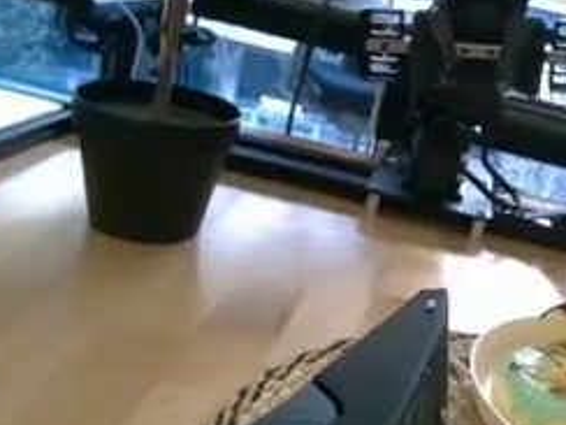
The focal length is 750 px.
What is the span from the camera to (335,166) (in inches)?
31.56

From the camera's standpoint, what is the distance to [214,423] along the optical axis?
40.2cm

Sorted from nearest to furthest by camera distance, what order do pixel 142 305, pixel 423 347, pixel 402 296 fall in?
pixel 423 347 → pixel 142 305 → pixel 402 296

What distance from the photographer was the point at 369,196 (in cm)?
73.4

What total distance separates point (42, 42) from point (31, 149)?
3.10 metres

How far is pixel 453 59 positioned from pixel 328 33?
0.51 meters

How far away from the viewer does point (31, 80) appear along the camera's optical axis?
3.71m

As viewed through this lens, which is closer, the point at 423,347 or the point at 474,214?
the point at 423,347

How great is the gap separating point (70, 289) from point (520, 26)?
360mm

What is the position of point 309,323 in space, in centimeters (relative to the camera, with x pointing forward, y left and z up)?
(51.3, -2.0, -7.4)

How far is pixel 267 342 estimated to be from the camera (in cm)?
48.5

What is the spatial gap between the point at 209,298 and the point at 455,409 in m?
0.19

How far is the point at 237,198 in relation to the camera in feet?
2.33

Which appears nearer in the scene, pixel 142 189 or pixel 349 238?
pixel 142 189

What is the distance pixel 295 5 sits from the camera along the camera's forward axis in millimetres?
1045

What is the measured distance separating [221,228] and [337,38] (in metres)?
0.48

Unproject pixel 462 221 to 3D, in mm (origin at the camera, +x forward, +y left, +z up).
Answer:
(728, -177, -9)

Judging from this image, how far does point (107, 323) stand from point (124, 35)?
6.251 feet

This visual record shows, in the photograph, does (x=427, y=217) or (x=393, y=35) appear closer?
(x=393, y=35)

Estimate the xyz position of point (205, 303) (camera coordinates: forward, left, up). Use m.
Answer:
(0.522, 0.048, -0.059)

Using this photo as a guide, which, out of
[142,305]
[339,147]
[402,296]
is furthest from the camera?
[339,147]

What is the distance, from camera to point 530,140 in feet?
3.28

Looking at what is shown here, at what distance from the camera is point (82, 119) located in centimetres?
56.2
